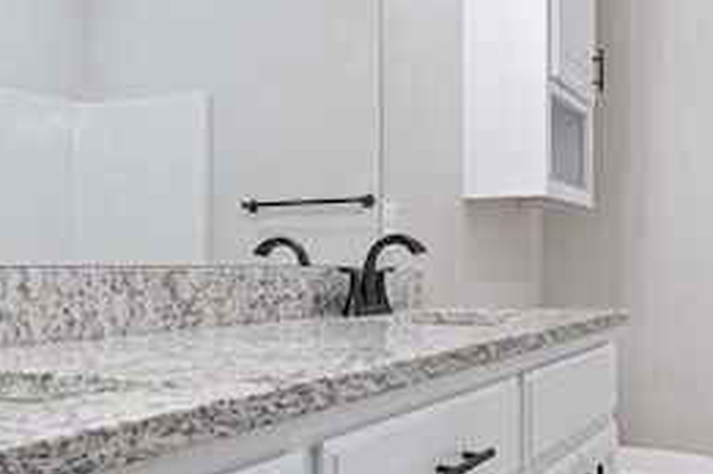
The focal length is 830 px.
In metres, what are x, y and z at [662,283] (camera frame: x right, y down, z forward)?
(1.01, 0.15, 2.62)

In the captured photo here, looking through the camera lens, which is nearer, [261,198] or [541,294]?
[261,198]

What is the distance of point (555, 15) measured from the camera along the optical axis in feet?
7.18

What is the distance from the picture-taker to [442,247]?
2187mm

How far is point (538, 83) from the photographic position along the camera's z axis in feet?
7.12

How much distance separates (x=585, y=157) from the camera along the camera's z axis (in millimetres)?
2551

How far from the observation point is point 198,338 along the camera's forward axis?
1.21 m

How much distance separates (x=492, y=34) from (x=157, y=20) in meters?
1.14

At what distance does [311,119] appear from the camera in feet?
5.58

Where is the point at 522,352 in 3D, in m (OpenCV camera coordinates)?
(0.24, 0.16, 1.16)

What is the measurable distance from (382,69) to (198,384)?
1316 mm

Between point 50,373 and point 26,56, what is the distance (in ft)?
1.81

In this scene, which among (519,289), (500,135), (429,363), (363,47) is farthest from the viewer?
(519,289)

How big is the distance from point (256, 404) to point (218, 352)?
13.9 inches

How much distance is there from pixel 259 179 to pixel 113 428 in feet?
3.53

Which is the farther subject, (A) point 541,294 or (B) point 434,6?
(A) point 541,294

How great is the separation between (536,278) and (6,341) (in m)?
1.98

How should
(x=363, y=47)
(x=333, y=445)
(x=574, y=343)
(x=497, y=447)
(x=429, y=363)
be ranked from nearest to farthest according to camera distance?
(x=333, y=445), (x=429, y=363), (x=497, y=447), (x=574, y=343), (x=363, y=47)

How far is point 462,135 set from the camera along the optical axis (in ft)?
7.45

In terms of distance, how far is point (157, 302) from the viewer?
132 cm

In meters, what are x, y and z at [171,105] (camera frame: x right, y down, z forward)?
(-0.29, -0.21, 1.40)

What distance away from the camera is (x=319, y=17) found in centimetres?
174

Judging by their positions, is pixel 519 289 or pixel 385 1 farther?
pixel 519 289
